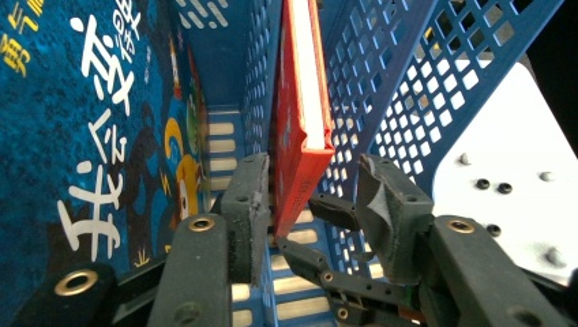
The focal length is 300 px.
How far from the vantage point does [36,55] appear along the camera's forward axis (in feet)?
0.235

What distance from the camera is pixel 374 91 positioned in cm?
21.9

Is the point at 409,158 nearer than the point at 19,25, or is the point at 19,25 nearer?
the point at 19,25

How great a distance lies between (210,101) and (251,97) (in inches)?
4.50

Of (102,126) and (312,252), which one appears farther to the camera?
(312,252)

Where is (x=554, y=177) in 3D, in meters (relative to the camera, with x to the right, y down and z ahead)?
(0.391, 0.021, 0.432)

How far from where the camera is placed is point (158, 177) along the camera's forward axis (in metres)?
0.154

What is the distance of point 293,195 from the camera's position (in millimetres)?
147

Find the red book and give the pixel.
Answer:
[300,130]

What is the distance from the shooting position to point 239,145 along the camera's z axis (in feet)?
1.191

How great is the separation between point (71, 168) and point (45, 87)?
0.022m

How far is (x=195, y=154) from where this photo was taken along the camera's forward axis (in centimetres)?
25.8

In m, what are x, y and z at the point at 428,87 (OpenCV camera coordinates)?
(0.132, -0.071, 0.277)

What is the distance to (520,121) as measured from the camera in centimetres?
46.5

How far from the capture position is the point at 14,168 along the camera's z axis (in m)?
0.062

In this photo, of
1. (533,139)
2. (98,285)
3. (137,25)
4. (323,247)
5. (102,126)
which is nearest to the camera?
(98,285)

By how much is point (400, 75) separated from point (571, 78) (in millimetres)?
1365
